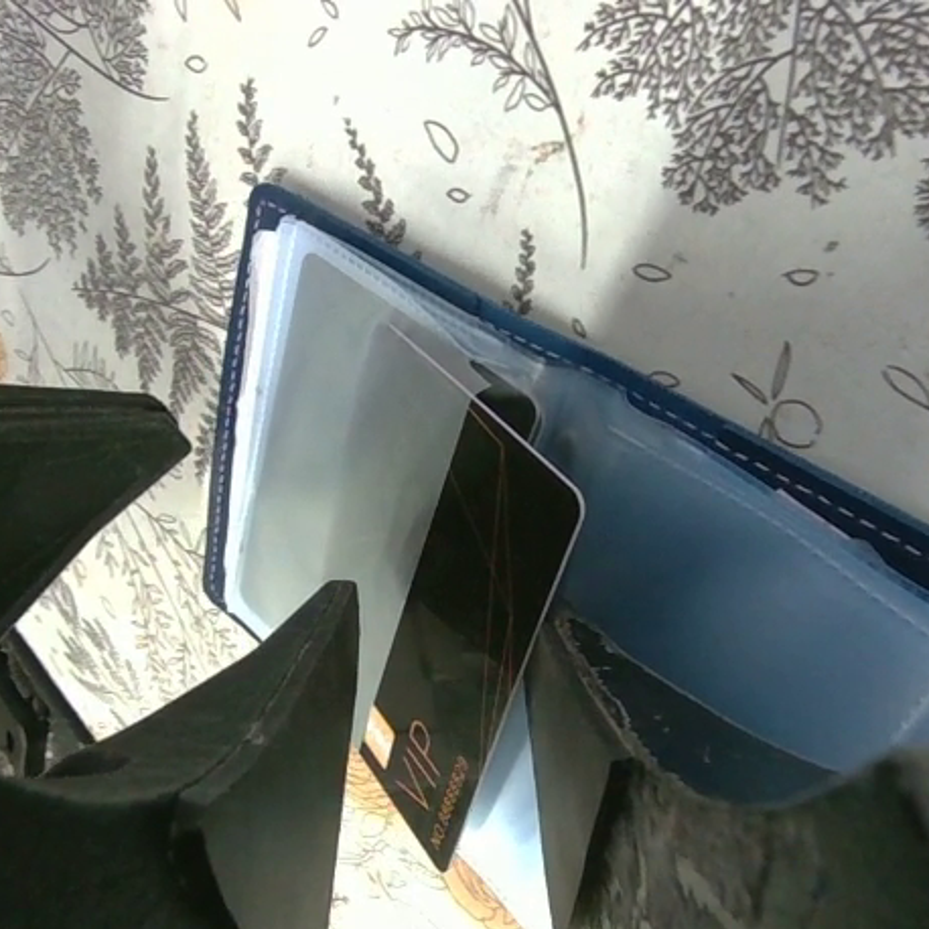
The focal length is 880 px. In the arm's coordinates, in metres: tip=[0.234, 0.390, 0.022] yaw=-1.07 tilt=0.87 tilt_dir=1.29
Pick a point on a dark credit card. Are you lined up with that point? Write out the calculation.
Dark credit card: pixel (504, 526)
Going straight down, the gripper lands at: (439, 604)
Error right in the picture ≈ 0.016 m
Error up in the picture ≈ 0.019 m
Picture right, in the arm's axes = (cos(yaw), sin(yaw)) = (cos(-1.07), sin(-1.07)) = (0.480, -0.877)
Picture up, in the arm's axes = (-sin(yaw), cos(yaw)) = (0.877, 0.480)
Move = error right × picture right + error up × picture up = 0.016 × (0.480, -0.877) + 0.019 × (0.877, 0.480) = (0.024, -0.005) m
Goal = tip + move = (0.234, 0.390) + (0.024, -0.005) = (0.258, 0.385) m
Length of the move = √(0.024² + (-0.005)²) = 0.025 m
Lined up (within 0.02 m)? 0.025 ≥ 0.02, so no
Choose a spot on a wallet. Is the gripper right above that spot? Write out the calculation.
Wallet: pixel (838, 633)
Going straight down, the gripper lands at: (439, 604)
Error right in the picture ≈ 0.061 m
Error up in the picture ≈ 0.009 m (as if seen from straight overhead; perspective puts the point's pixel below the landing spot)
Picture right, in the arm's axes = (cos(yaw), sin(yaw)) = (cos(-1.07), sin(-1.07)) = (0.480, -0.877)
Picture up, in the arm's axes = (-sin(yaw), cos(yaw)) = (0.877, 0.480)
Move = error right × picture right + error up × picture up = 0.061 × (0.480, -0.877) + 0.009 × (0.877, 0.480) = (0.037, -0.049) m
Goal = tip + move = (0.234, 0.390) + (0.037, -0.049) = (0.271, 0.341) m
Length of the move = √(0.037² + (-0.049)²) = 0.061 m
Lined up (within 0.02 m)? 0.061 ≥ 0.02, so no
